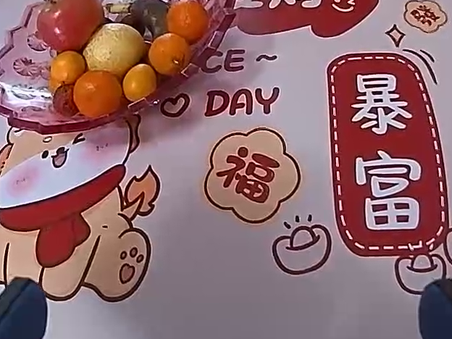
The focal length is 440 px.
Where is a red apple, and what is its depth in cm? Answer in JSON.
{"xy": [70, 17], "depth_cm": 38.3}
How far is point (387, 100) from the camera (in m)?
0.389
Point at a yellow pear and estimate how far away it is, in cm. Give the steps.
Position in the image: (115, 48)
Edge pixels: (91, 70), (136, 29)
Span in the image = sqrt((136 - 91)^2 + (70 - 29)^2) = 61 px
True span: about 5.9 cm
Distance = focal length * true span / span in the image = 440 * 5.9 / 61 = 42.6 cm
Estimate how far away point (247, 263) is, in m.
0.332
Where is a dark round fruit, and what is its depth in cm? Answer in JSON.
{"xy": [148, 13], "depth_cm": 46.1}
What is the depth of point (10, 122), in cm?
37.1
